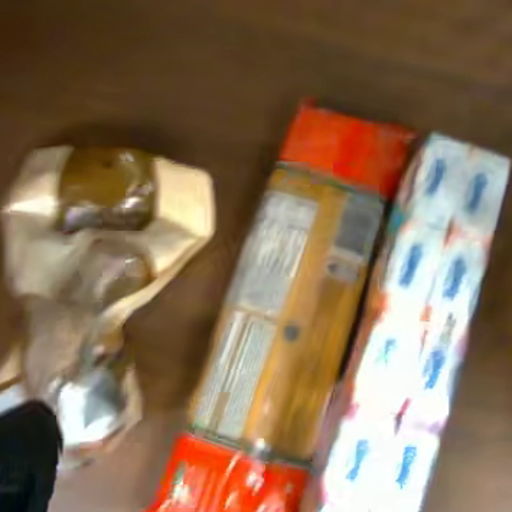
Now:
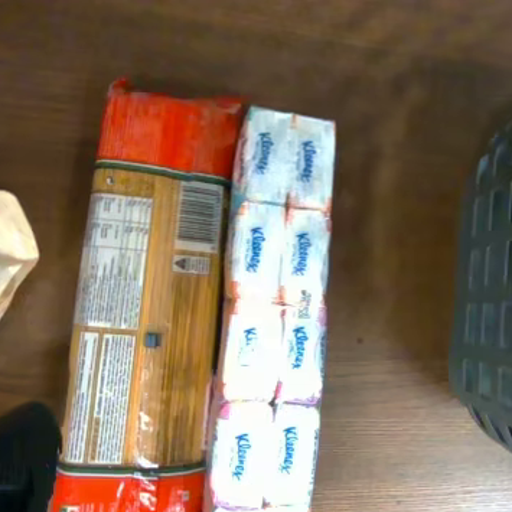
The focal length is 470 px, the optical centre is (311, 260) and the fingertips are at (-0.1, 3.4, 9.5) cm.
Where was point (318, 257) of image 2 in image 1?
[469, 286]
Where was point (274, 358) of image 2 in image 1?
[409, 374]
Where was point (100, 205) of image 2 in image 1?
[272, 201]
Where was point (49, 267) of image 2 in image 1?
[214, 248]
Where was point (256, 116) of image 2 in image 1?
[435, 142]
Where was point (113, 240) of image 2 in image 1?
[275, 234]
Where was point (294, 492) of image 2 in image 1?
out of view
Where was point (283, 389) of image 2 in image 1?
[411, 406]
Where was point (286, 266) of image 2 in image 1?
[437, 287]
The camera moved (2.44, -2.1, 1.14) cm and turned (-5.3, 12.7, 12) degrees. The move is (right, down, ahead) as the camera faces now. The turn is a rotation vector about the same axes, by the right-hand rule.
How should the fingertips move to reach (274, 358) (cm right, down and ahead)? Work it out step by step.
In image 1: (409, 374)
Lens distortion: small
Corrected for the turn = (409, 374) rotated by (5.3, -12.7, -12) degrees = (319, 316)
Parallax in x = 319 − 274 = 45 px
Pixels from centre = 319 − 311 = 8 px
Depth = (focal length × move right − pixels from centre × move ahead) / parallax = (470 × 2.44 − 8 × 1.14) / 45 = (1146.8 − 9.12) / 45 = 1137.68 / 45 = 25.3 cm
Right of the camera = (x − centre x) × depth / focal length = (274 − 311) × 25.3 / 470 = -2.0 cm
Down from the camera = (y − centre y) × depth / focal length = (358 − 260) × 25.3 / 470 = 5.3 cm
Offset = (right, down, depth) − fingertips = (-2.0, 5.3, 25.3) − (-0.1, 3.4, 9.5) = (-1.9, 1.9, 15.8) cm
Would closing now pinch that exact spot? no
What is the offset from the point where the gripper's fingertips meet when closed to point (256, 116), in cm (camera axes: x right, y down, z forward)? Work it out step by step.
In image 1: (435, 142)
Lens distortion: small
Corrected for the turn = (435, 142) rotated by (5.3, -12.7, -12) degrees = (299, 86)
Parallax in x = 299 − 256 = 43 px
Pixels from centre = 299 − 311 = -12 px
Depth = (focal length × move right − pixels from centre × move ahead) / parallax = (470 × 2.44 − (-12) × 1.14) / 43 = (1146.8 − (-13.68)) / 43 = 1160.48 / 43 = 27.0 cm
Right of the camera = (x − centre x) × depth / focal length = (256 − 311) × 27.0 / 470 = -3.2 cm
Down from the camera = (y − centre y) × depth / focal length = (116 − 260) × 27.0 / 470 = -8.3 cm
Offset = (right, down, depth) − fingertips = (-3.2, -8.3, 27.0) − (-0.1, 3.4, 9.5) = (-3.1, -11.7, 17.5) cm
Would closing now pinch that exact spot? no
